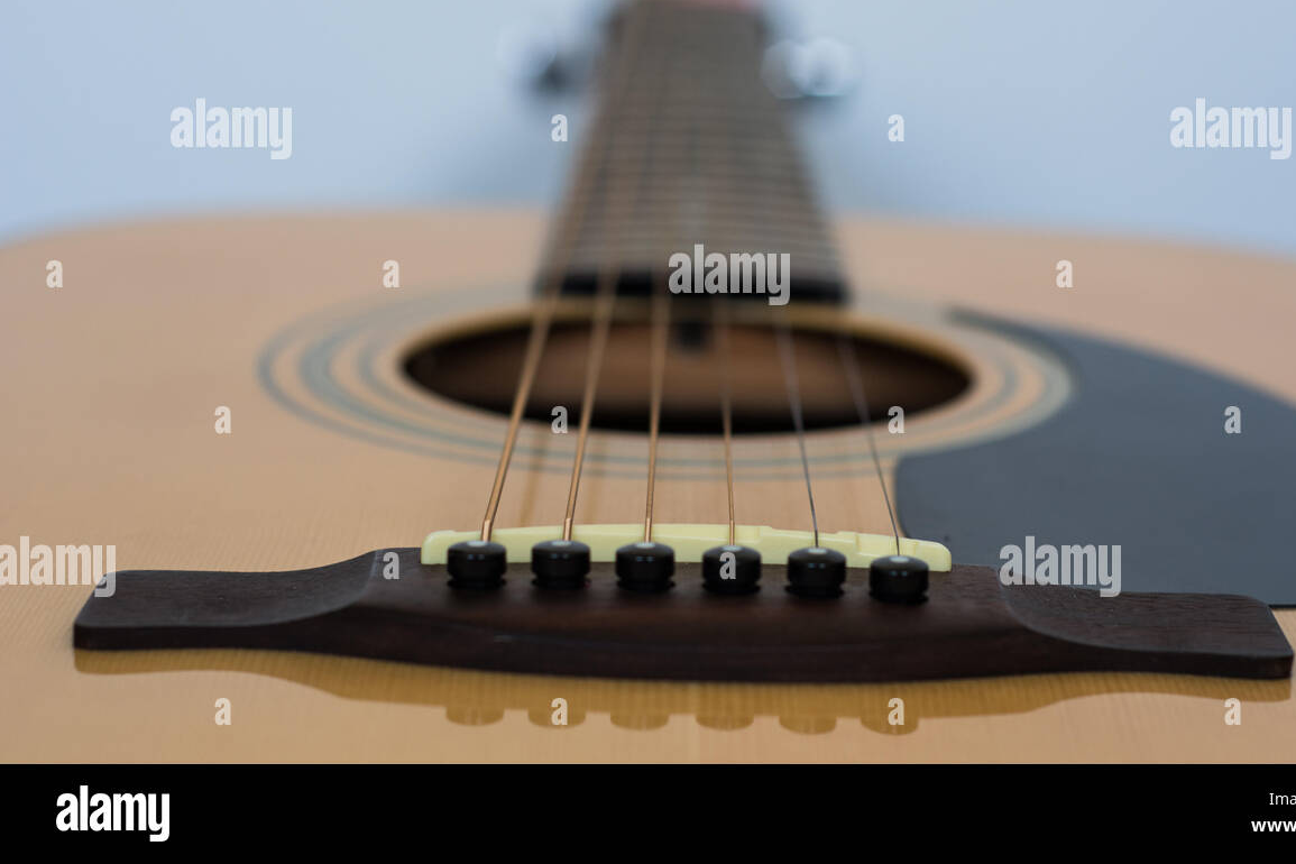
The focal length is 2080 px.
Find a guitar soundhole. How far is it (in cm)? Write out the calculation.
Position in the image: (686, 375)
Opposite edges: (406, 371), (971, 384)
Size in the image = sqrt((971 - 406)^2 + (384 - 371)^2) = 565 px
True size ≈ 10.0 cm
Depth = focal length * true size / size in the image = 2080 * 10.0 / 565 = 36.8 cm
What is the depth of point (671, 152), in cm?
40.9
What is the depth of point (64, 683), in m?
0.235
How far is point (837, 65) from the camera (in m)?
0.467
